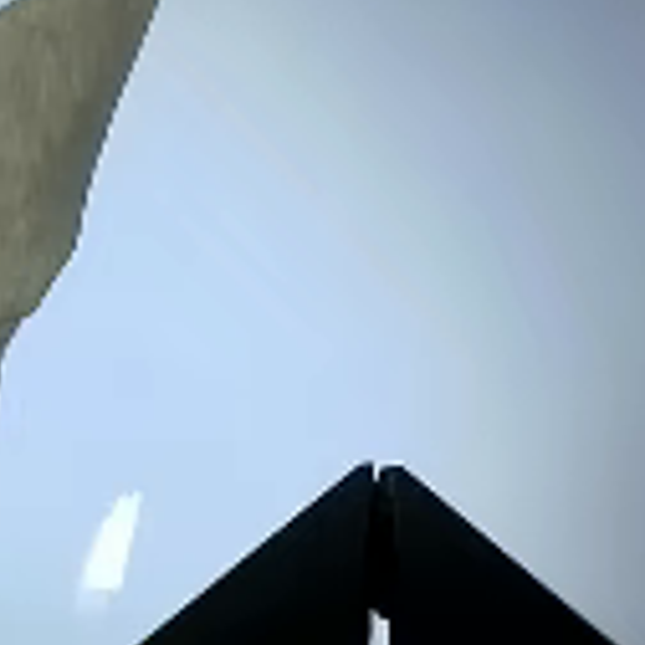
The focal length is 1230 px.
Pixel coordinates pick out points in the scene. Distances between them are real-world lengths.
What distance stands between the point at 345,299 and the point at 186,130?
82mm

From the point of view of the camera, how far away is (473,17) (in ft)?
1.505

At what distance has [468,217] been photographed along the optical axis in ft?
1.490

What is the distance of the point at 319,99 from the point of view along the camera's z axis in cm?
44.6

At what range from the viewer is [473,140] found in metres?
0.456

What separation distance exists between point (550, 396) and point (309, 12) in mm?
166

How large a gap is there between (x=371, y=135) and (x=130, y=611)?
18.9cm

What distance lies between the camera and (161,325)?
43.2 cm

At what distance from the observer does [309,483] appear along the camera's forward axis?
17.24 inches

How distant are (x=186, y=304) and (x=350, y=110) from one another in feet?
0.305

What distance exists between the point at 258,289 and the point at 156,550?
0.098 metres

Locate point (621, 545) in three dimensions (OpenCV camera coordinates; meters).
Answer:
(0.110, 0.082, 0.450)

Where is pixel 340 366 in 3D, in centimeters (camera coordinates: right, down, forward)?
(0.6, 1.6, 44.3)

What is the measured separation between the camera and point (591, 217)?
46.2 cm

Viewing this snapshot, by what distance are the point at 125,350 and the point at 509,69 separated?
0.580 feet

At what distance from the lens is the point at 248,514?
0.435 m

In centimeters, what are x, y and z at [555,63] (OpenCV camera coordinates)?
(8.9, -9.8, 46.4)

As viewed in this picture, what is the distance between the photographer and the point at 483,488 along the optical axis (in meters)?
0.448
